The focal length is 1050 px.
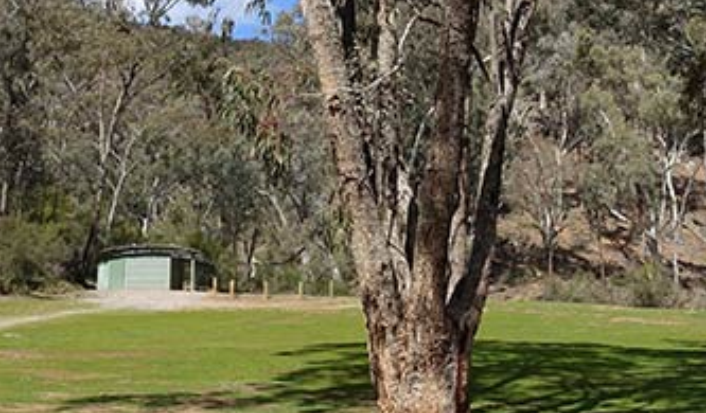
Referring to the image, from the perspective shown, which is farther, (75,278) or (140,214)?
(140,214)

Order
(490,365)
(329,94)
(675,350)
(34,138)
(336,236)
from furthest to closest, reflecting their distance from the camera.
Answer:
(34,138), (336,236), (675,350), (490,365), (329,94)

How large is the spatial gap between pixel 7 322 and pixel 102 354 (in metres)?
10.0

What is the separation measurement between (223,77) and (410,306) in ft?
10.4

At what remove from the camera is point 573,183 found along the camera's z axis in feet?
204

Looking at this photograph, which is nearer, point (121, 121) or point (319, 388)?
point (319, 388)

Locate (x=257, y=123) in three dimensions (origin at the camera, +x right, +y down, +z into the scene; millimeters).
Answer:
(-921, -814, 10366)

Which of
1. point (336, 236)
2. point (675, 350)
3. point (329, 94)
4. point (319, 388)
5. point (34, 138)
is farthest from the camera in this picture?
point (34, 138)

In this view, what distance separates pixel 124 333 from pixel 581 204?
125 feet

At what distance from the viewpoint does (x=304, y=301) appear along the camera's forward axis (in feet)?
137

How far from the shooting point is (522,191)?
59.2m

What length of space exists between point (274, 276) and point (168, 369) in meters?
36.7

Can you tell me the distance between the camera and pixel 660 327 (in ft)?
91.2

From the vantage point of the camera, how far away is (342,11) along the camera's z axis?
10.8 metres

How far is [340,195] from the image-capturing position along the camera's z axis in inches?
376

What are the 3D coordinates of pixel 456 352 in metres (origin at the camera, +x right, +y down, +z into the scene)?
(0.89, 1.24, 9.03)

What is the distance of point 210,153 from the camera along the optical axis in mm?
58698

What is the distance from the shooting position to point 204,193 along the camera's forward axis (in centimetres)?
6334

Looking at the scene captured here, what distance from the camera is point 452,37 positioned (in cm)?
888

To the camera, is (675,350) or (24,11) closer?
(675,350)

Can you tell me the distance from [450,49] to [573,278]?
4311 centimetres

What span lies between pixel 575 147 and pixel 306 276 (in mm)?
16873

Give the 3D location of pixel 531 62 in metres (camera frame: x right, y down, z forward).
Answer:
(8.84, -7.14, 51.38)
